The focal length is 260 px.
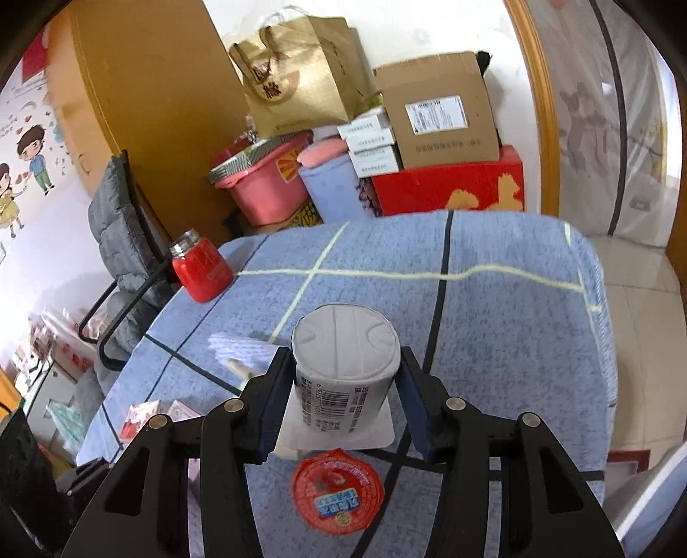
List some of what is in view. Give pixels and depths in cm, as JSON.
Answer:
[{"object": "yogurt pot", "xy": [345, 365], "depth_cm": 9.9}, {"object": "red lid", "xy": [337, 491], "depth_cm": 10.2}, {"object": "bench", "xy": [515, 326], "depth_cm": 17.0}]

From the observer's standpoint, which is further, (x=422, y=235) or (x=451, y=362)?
(x=422, y=235)

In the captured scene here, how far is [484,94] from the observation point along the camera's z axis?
38.4 cm

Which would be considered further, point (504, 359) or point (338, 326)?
point (504, 359)

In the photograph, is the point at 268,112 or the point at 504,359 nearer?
the point at 504,359

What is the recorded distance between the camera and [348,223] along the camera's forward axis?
391 millimetres

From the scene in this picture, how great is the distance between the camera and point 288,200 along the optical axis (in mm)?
762

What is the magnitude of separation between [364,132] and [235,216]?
19.96 inches

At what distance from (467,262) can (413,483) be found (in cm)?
20.0

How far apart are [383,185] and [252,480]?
2.207 feet

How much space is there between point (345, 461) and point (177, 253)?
1.228 feet

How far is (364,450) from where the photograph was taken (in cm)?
15.1

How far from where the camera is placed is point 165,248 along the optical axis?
63.3 centimetres

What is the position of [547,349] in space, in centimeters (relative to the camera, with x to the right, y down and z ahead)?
(15.0, 4.4, 14.5)

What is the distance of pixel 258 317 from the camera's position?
0.299 metres

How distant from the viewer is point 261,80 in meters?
0.466

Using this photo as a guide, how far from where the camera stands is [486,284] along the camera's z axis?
0.209 meters

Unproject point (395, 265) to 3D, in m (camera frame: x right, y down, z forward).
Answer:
(0.058, -0.025, 0.279)
